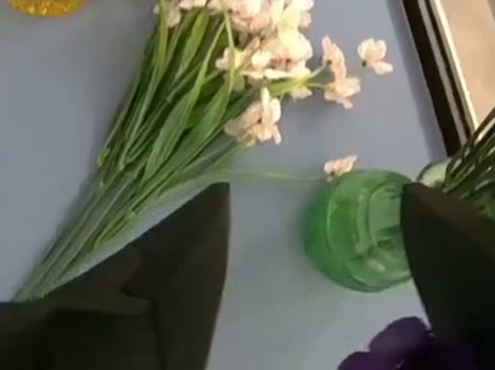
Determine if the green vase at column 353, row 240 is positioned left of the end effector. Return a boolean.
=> False
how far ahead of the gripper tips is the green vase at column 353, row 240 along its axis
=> 12.3 centimeters
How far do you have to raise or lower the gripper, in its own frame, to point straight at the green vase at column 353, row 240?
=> 9.2 centimeters down
